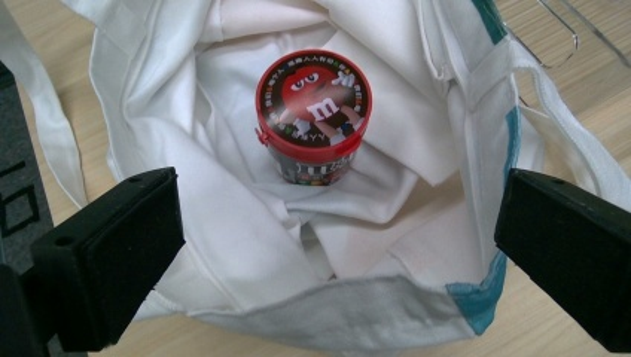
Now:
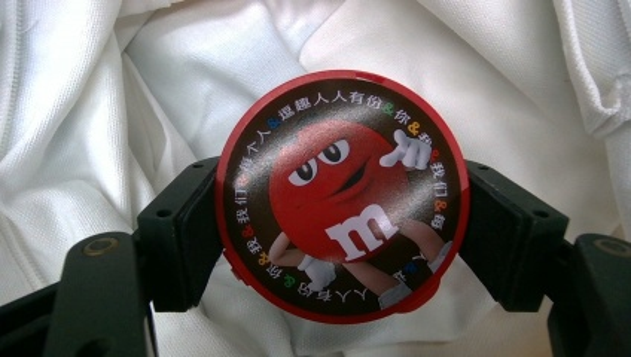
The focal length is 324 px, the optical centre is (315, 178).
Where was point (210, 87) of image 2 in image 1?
[240, 87]
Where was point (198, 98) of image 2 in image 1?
[231, 94]
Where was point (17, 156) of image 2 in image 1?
[139, 95]
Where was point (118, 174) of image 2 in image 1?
[188, 116]
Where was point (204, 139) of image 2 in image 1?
[232, 118]
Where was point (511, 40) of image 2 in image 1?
[407, 59]
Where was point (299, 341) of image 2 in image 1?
[288, 204]
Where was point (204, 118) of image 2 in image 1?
[234, 106]
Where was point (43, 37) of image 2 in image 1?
[162, 43]
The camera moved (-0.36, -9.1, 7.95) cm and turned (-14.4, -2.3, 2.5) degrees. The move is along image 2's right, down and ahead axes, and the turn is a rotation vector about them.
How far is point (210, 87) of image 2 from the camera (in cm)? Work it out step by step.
In image 1: (240, 87)
Lens distortion: small
Without the rotation = (240, 87) rotated by (14.4, 2.3, -2.5) degrees = (240, -5)
Shift in y = -5 - 87 = -92 px
Pixels from centre = -5 - 178 = -183 px
Depth = (focal length × move down - pixels from centre × move ahead) / shift = (324 × (-9.1) - (-183) × 7.95) / (-92) = (-2948.4 - (-1454.85)) / (-92) = -1493.55 / (-92) = 16.2 cm
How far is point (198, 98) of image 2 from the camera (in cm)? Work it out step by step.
In image 1: (231, 94)
Lens distortion: small
Without the rotation = (231, 94) rotated by (14.4, 2.3, -2.5) degrees = (231, 4)
Shift in y = 4 - 98 = -94 px
Pixels from centre = 4 - 178 = -174 px
Depth = (focal length × move down - pixels from centre × move ahead) / shift = (324 × (-9.1) - (-174) × 7.95) / (-94) = (-2948.4 - (-1383.3)) / (-94) = -1565.1 / (-94) = 16.6 cm
